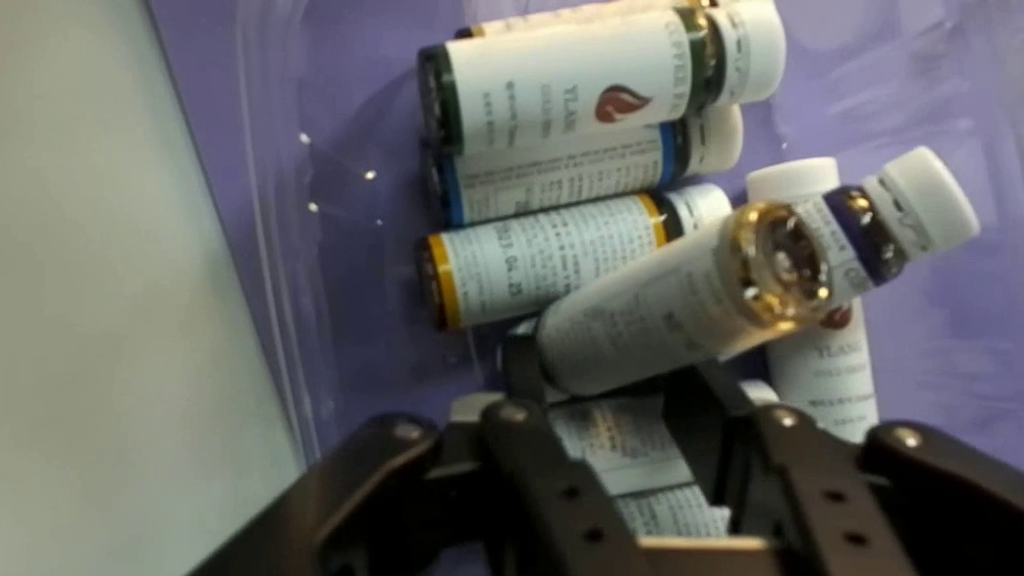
**How about the white label at x=558, y=81, does it exceed 0.051 m across?
A) Yes
B) No**
B

**I'm curious how long the white label at x=558, y=81 is.
A) 0.050 m
B) 0.209 m
C) 0.025 m
D) 0.103 m**
A

